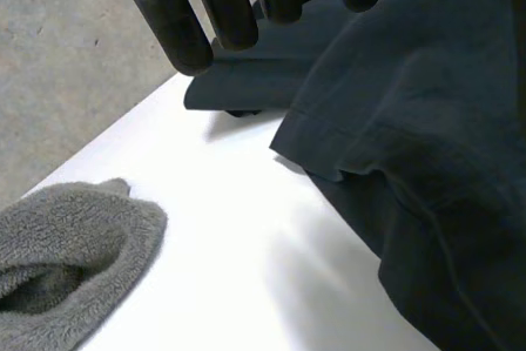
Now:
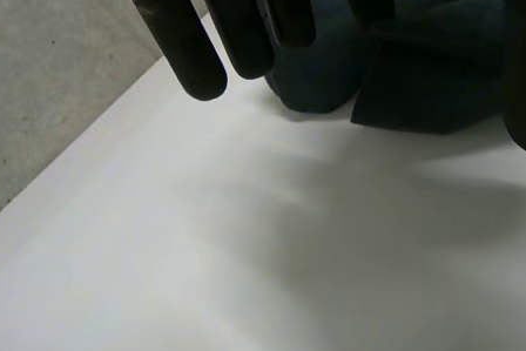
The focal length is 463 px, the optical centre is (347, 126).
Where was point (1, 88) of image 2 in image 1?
[140, 23]
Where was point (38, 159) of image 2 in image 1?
[156, 78]
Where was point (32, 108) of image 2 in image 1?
[157, 41]
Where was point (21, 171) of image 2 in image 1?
[145, 85]
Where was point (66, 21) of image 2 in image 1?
out of view
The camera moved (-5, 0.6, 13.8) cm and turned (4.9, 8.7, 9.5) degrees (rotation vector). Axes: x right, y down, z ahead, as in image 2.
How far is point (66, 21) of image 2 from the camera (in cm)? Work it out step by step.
Match in image 1: out of view, so can't triangulate
Estimated depth ~ 50.0 cm
